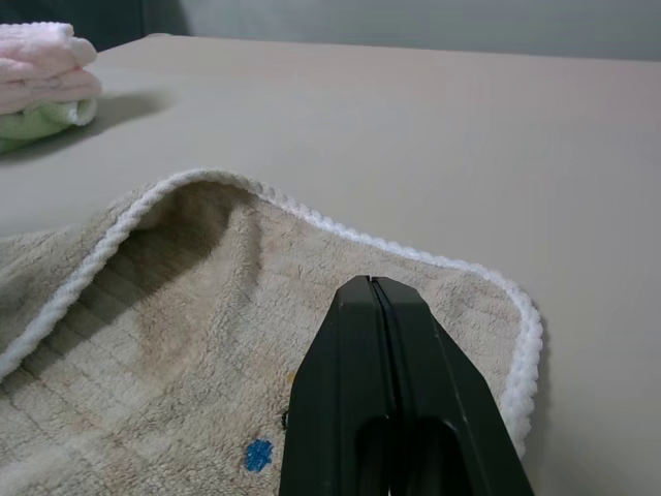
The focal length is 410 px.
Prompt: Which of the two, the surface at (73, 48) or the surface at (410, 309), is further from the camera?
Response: the surface at (73, 48)

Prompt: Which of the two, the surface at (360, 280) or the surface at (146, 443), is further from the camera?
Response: the surface at (146, 443)

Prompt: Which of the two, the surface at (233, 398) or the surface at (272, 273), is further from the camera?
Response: the surface at (272, 273)

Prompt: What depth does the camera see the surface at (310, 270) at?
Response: 0.214 m

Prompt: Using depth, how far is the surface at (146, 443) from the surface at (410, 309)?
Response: 0.123 m

